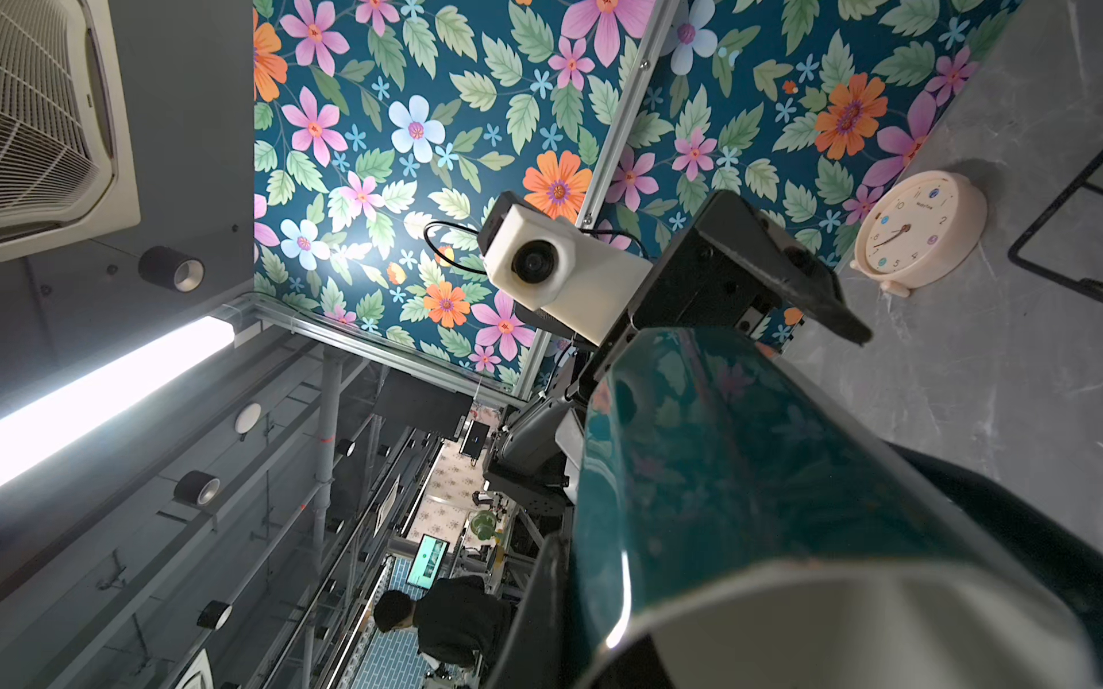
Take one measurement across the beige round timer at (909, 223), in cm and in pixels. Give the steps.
Actual span ~ 12.5 cm
Opposite edges: (882, 198), (956, 266)
Span in the image = sqrt((956 - 882)**2 + (266 - 198)**2) = 100 px
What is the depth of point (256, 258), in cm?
72.9
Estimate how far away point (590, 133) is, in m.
0.600
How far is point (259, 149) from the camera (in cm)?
64.7
